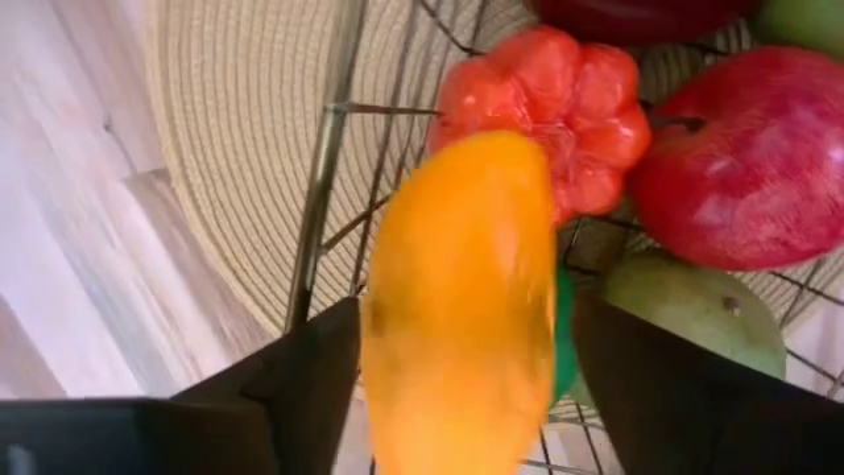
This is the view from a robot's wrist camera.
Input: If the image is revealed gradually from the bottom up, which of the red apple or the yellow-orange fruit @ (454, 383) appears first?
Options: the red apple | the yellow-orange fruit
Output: the yellow-orange fruit
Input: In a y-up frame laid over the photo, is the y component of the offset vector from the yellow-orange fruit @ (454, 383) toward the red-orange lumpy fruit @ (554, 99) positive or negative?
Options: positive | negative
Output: positive
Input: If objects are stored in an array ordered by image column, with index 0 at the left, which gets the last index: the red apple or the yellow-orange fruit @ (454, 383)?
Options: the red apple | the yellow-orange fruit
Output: the red apple
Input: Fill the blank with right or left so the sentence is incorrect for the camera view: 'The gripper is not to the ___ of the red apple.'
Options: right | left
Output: left
